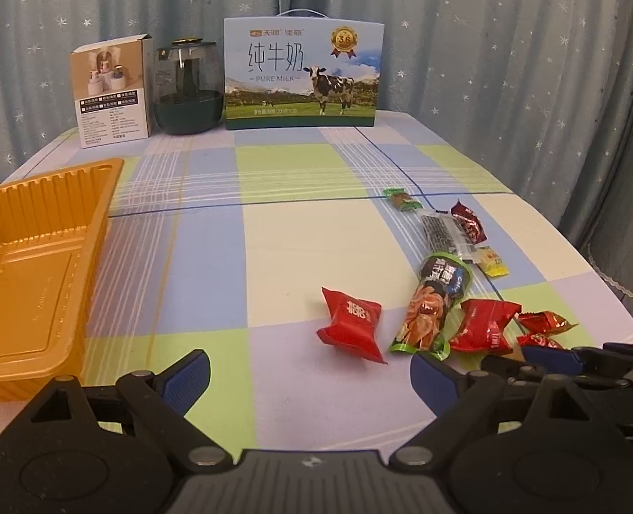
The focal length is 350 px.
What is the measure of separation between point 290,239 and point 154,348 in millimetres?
161

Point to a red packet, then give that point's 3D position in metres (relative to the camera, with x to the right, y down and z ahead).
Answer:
(350,324), at (0.021, 0.042, 0.215)

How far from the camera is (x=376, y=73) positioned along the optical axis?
0.563 metres

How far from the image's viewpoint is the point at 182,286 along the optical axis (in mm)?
271

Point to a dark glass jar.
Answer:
[186, 90]

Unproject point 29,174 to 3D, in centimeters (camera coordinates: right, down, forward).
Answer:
(-47.2, -14.1, 42.8)

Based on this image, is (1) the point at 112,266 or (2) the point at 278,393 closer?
(2) the point at 278,393

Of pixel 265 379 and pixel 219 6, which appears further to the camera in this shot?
pixel 219 6

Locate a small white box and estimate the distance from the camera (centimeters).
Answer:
(114, 90), 47.2 centimeters

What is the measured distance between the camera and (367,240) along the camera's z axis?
1.105 ft

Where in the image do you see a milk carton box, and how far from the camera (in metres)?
(303, 76), 0.543 metres

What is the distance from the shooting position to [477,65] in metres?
0.751

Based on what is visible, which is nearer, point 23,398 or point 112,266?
point 23,398

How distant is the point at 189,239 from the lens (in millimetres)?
321

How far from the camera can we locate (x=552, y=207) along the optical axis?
3.349ft

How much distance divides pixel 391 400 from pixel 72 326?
18.9 cm

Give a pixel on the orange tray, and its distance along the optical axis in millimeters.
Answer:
(12, 277), 256 millimeters

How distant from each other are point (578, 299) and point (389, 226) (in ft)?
0.713

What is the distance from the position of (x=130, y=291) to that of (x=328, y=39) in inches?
19.51

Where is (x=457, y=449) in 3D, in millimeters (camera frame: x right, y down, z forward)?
(29, 39, 60)

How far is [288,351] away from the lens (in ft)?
0.757

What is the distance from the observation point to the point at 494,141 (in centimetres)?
98.3
